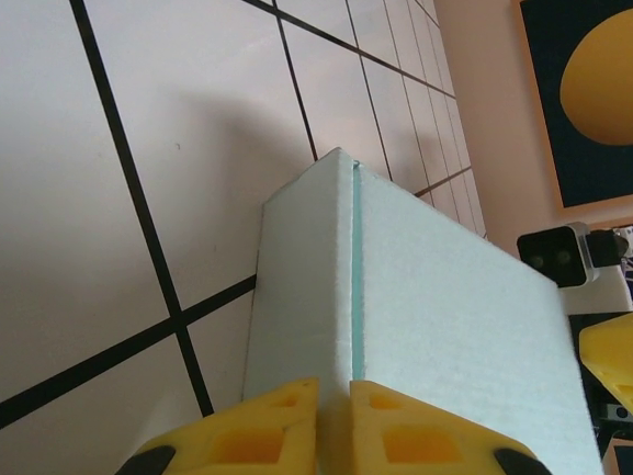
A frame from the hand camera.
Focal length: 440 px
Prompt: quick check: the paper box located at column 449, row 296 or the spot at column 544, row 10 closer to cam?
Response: paper box located at column 449, row 296

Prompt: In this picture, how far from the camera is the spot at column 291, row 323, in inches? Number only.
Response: 4.6

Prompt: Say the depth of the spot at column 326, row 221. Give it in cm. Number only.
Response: 11.9

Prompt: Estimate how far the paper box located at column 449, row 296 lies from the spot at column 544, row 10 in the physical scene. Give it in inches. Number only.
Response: 24.9

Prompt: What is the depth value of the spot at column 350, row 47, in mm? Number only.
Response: 261

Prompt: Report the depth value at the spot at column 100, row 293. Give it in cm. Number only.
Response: 9.2

